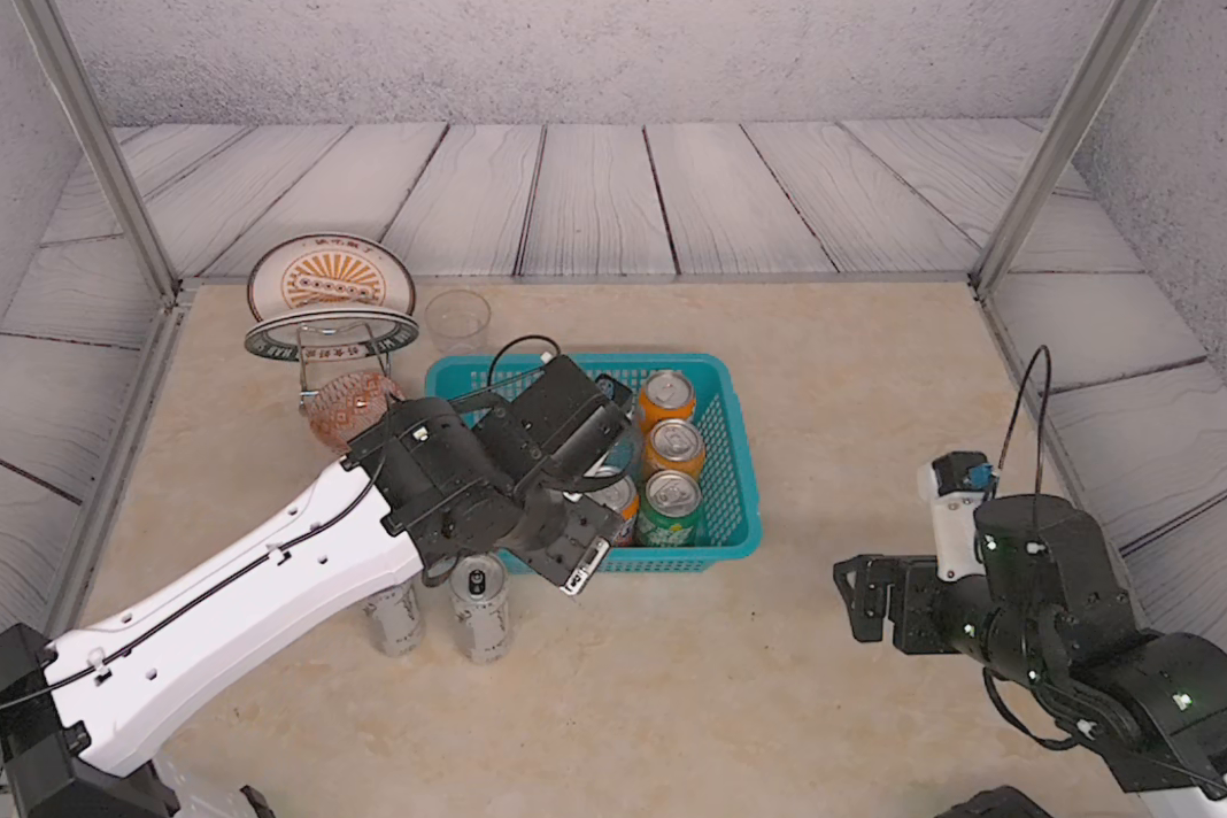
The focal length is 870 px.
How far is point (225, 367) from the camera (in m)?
1.138
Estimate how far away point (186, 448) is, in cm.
106.2
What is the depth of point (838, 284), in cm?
124.2
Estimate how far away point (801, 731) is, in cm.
84.2
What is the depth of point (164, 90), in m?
1.042
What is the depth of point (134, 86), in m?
1.041
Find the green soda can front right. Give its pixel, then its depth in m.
(672, 504), 0.875 m
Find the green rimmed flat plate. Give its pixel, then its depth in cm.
(328, 333), 99.7 cm
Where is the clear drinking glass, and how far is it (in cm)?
(458, 318), 113.5 cm
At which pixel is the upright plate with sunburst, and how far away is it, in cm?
(313, 270), 103.1 cm
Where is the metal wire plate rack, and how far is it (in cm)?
(372, 353), 107.3 cm
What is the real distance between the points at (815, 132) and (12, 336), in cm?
95.3
